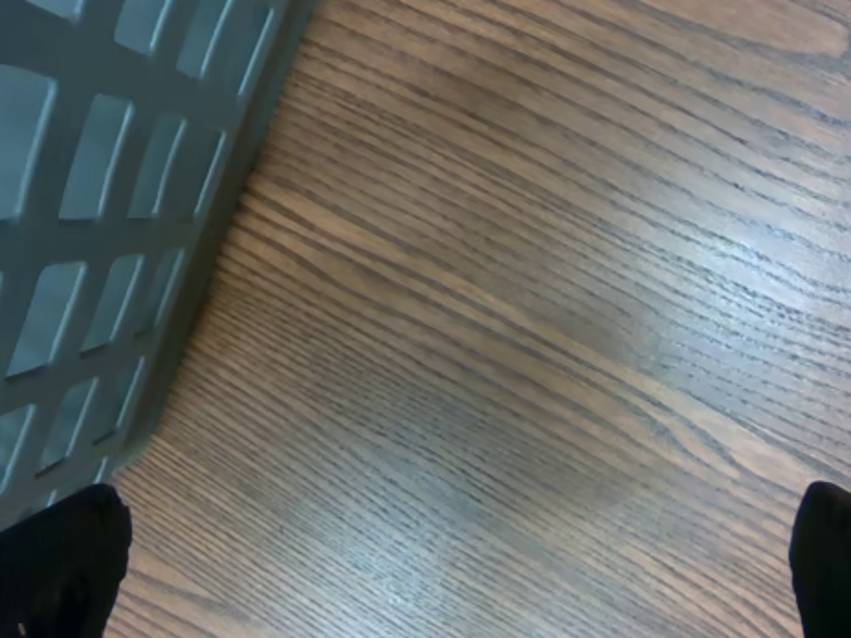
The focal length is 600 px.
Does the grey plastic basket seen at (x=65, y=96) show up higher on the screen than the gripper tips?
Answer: Yes.
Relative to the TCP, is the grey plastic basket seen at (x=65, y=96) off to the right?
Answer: no
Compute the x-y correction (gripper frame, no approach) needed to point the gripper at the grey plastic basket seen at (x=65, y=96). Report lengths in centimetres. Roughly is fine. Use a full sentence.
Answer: The in-plane displacement from the gripper axis to the grey plastic basket seen at (x=65, y=96) amounts to 7 cm left and 6 cm up.
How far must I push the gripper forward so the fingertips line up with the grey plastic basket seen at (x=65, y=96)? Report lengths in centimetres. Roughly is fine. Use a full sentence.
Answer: Along the gripper's pointing direction, the grey plastic basket seen at (x=65, y=96) lies ahead of the fingertips by 4 cm.
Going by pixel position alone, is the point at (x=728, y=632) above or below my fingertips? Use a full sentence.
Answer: The point at (x=728, y=632) appears below the fingertips in the picture.
